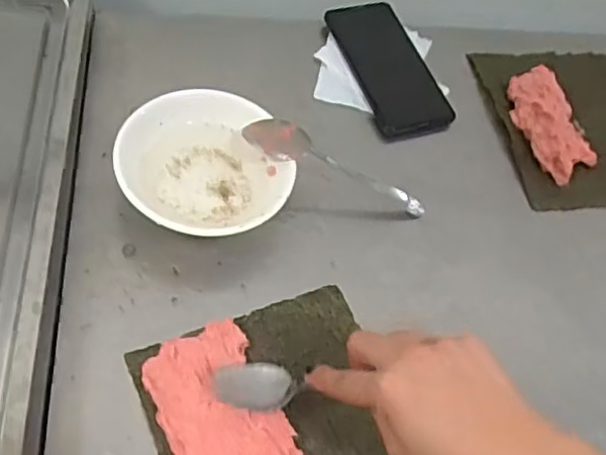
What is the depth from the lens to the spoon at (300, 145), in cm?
53.8
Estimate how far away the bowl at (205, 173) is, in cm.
52.8
